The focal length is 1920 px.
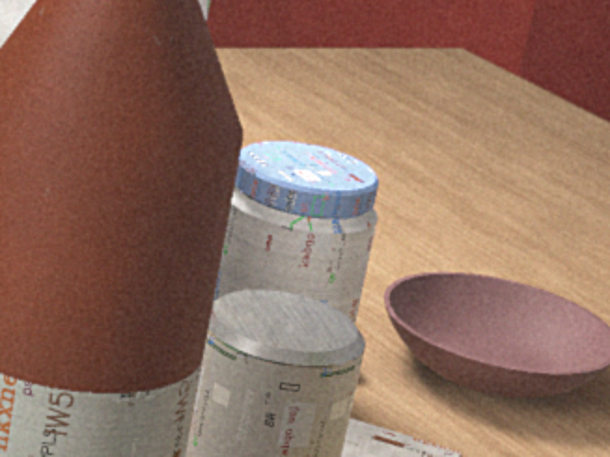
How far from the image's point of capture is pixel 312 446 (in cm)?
75.1

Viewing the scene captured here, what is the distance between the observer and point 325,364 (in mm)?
738

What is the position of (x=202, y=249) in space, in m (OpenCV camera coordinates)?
(-0.032, 0.006, 0.596)

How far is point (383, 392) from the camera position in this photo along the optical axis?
1.013m

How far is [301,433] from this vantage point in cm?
74.5

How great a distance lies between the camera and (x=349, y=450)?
2.896ft

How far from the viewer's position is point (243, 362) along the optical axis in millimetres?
736

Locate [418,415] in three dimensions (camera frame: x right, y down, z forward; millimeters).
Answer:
(59, 96, 995)

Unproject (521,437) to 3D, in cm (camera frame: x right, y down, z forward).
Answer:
(11.1, 10.7, 99.4)

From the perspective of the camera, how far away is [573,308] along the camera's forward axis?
1096 millimetres

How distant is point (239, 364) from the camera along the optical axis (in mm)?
737

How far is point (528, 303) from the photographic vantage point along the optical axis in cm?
110.8
